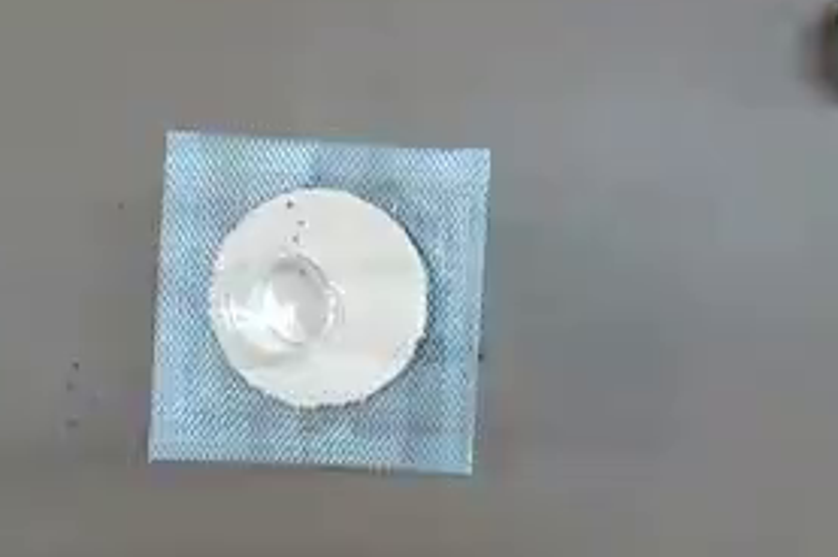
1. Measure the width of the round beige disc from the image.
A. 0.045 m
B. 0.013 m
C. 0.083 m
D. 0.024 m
C.
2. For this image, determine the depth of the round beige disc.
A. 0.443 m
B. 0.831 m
A.
